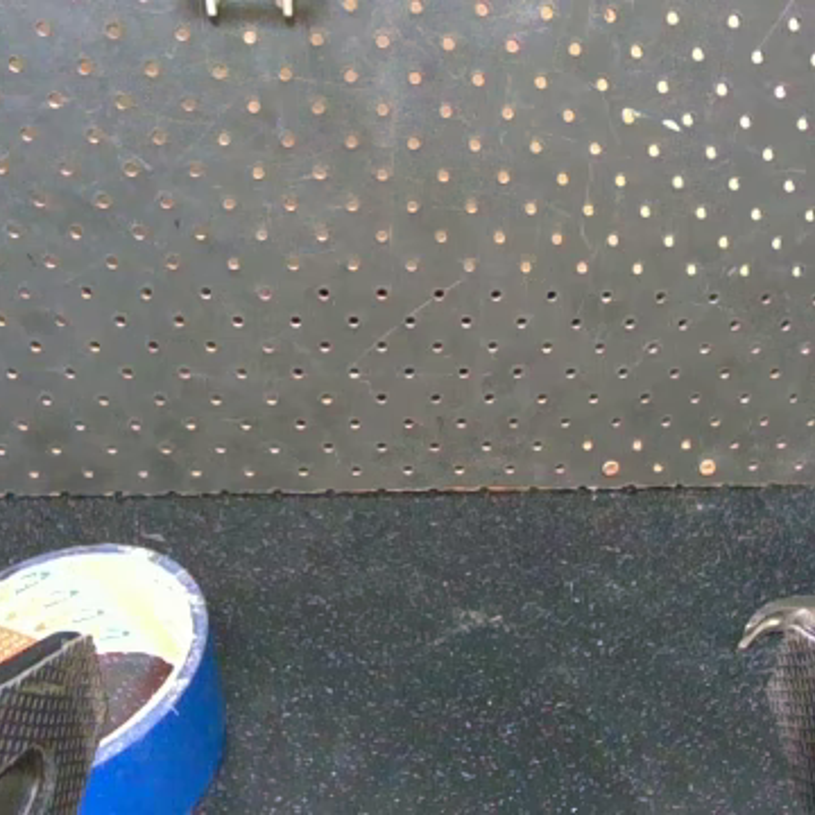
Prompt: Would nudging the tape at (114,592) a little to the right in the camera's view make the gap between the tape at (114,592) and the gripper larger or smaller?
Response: smaller

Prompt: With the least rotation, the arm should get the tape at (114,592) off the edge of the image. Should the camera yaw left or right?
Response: right

